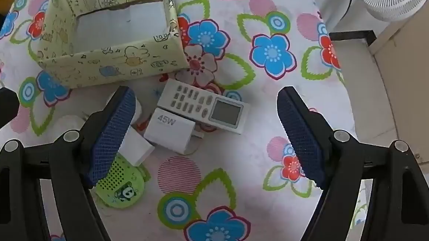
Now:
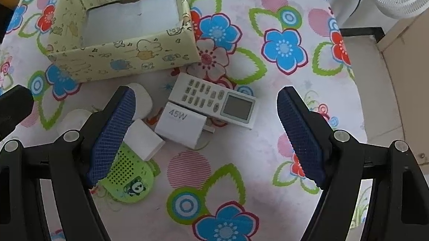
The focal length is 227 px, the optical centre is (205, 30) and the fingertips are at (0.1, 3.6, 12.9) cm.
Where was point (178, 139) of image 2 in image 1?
[167, 144]
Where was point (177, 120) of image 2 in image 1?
[166, 125]
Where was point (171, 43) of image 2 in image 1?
[159, 49]
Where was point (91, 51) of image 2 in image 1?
[80, 57]
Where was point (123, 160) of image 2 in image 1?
[113, 165]
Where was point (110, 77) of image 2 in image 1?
[100, 83]
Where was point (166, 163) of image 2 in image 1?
[156, 168]
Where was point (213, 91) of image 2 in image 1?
[202, 97]
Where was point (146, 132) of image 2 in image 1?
[136, 137]
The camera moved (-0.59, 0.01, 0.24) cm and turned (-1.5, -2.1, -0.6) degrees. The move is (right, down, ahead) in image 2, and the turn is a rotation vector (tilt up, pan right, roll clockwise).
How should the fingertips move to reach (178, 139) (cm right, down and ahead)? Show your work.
Match in image 1: (167, 144)
Lens distortion: too large to triangulate
Depth by eye ≈ 26.4 cm
Right of the camera ≈ -3.5 cm
Down from the camera ≈ 13.9 cm
From the fingertips = (right, down, depth) − fingertips = (-3.5, 13.9, 26.4) − (0.1, 3.6, 12.9) = (-3.6, 10.3, 13.5) cm
Between the fingers? no
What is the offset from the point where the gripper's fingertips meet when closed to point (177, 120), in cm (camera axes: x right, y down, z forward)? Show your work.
Match in image 1: (166, 125)
Lens distortion: small
With the camera's turn undone = (166, 125) rotated by (1.5, 2.1, 0.6) degrees = (174, 117)
Shift in x = 174 − 177 = -3 px, too small to triangulate
Depth by eye ≈ 27.6 cm
Right of the camera ≈ -3.7 cm
Down from the camera ≈ 11.6 cm
From the fingertips = (right, down, depth) − fingertips = (-3.7, 11.6, 27.6) − (0.1, 3.6, 12.9) = (-3.8, 8.0, 14.7) cm
Between the fingers? no
